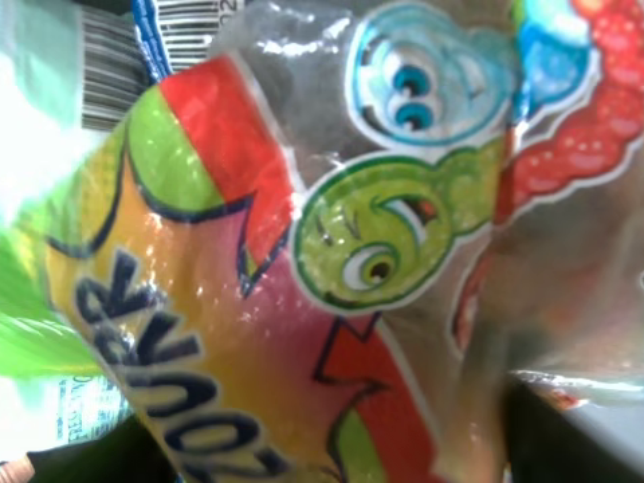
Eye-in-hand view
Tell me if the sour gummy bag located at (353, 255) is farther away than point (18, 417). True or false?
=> False
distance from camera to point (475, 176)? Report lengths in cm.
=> Its depth is about 6.0 centimeters.
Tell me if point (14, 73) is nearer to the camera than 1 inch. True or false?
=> False
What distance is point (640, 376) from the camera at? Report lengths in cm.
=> Estimated at 9.5 centimeters.
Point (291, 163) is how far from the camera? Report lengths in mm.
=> Close to 55 millimeters.
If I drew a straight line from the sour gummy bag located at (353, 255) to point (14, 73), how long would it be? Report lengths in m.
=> Estimated: 0.068 meters.
